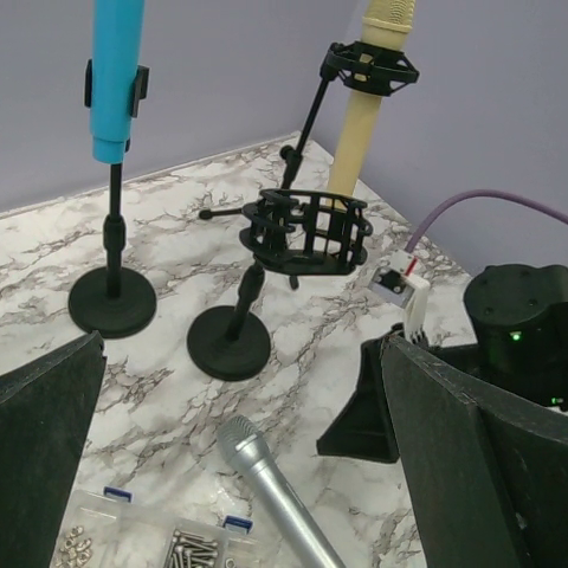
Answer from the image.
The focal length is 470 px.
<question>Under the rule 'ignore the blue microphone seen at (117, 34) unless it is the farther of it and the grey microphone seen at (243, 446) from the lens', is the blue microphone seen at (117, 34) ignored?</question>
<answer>yes</answer>
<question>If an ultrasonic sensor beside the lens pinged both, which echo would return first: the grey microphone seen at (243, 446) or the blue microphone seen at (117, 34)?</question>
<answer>the blue microphone</answer>
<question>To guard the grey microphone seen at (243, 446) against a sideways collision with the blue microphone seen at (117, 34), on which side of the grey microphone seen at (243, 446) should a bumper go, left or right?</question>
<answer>left</answer>
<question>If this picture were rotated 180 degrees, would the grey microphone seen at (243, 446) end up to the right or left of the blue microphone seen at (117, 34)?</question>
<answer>left</answer>
